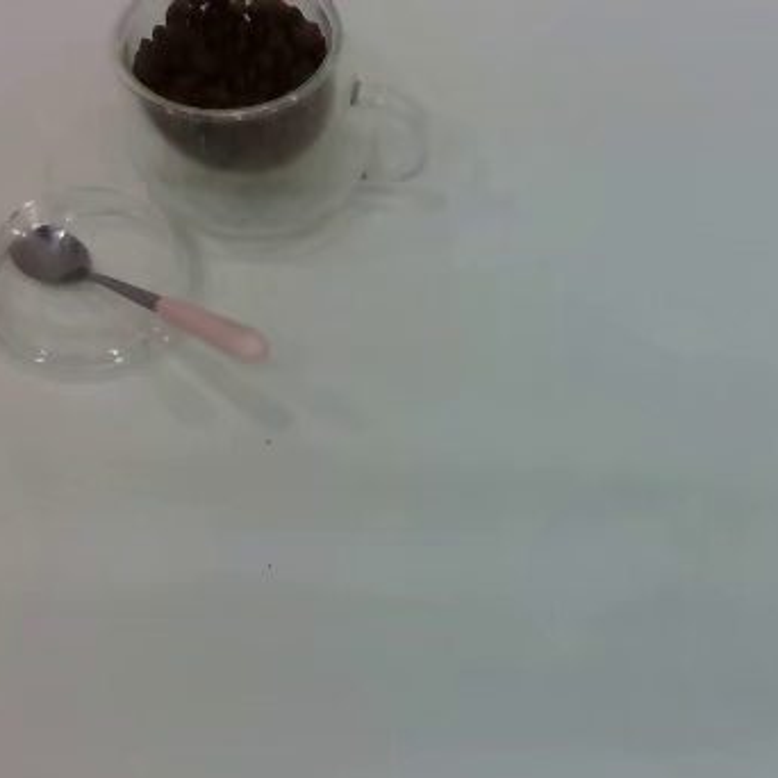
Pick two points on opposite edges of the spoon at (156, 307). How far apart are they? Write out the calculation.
Physical span: about 11.6 cm
Opposite edges: (19, 239), (261, 360)
Apparent span = sqrt((261 - 19)^2 + (360 - 239)^2) = 271 px
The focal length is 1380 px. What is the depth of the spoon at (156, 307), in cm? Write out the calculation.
Distance = focal length * physical span / apparent span = 1380 * 11.6 / 271 = 59.1 cm
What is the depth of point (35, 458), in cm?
52.9
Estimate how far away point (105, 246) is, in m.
0.58
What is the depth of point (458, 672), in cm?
49.8
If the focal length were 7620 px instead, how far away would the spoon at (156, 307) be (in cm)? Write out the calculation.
Distance = focal length * physical span / apparent span = 7620 * 11.6 / 271 = 326.2 cm
